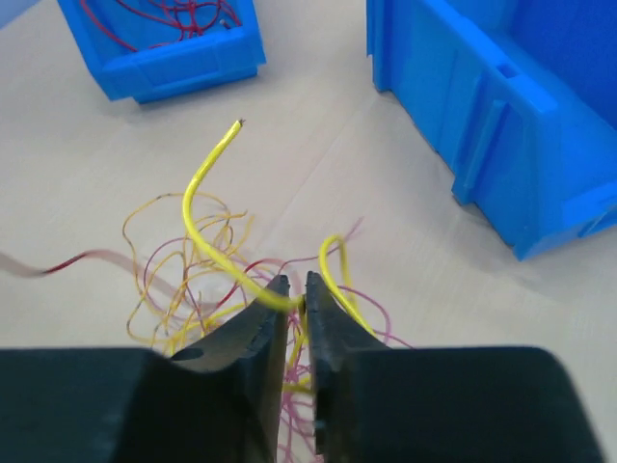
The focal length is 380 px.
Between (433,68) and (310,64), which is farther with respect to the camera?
(310,64)

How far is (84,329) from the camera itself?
268 mm

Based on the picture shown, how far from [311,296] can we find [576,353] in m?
0.192

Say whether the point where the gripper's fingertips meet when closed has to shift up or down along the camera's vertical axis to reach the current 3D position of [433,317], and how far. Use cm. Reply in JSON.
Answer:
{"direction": "down", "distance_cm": 3.4}

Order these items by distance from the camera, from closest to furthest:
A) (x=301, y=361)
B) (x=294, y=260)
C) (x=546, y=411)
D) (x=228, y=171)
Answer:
(x=546, y=411) → (x=301, y=361) → (x=294, y=260) → (x=228, y=171)

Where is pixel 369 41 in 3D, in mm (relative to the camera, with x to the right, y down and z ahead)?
(49, -159, 314)

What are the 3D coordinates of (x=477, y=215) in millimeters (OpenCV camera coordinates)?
(120, -13, 271)

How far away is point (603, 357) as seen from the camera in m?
0.216

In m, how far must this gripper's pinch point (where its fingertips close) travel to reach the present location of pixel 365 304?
0.113

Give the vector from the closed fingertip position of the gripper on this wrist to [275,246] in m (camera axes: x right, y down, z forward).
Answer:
(-0.021, -0.010, 0.132)

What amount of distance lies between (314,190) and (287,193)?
0.85 inches

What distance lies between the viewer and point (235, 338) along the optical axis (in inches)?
3.38

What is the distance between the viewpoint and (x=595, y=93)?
0.292 meters

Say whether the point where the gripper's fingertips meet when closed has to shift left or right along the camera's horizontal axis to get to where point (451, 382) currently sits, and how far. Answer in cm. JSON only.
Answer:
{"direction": "right", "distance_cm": 1.7}

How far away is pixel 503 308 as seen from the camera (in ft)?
0.778

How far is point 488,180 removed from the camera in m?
0.242

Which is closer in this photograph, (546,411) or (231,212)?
(546,411)

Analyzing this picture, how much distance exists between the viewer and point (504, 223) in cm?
24.5

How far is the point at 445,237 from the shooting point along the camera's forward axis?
0.266m

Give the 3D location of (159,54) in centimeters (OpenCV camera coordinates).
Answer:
(-13.0, -15.5, 32.7)

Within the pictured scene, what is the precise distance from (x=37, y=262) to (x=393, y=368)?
0.352 m

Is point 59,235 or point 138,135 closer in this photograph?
point 59,235

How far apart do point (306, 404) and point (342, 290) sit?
0.245 ft

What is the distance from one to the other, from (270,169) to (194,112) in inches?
4.40

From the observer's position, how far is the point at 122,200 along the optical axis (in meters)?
0.323

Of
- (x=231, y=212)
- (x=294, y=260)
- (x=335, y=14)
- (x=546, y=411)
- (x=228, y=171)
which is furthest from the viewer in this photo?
(x=335, y=14)

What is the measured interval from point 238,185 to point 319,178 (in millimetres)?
67
